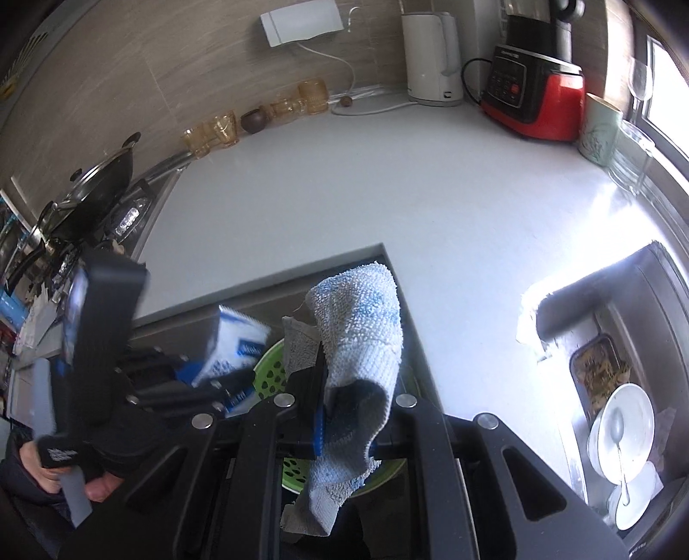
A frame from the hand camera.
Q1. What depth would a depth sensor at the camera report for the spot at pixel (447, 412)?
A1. 175 millimeters

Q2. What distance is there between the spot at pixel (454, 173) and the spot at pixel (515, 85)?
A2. 276 millimeters

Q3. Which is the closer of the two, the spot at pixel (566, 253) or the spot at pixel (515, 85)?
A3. the spot at pixel (566, 253)

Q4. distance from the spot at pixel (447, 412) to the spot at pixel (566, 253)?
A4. 228 millimeters

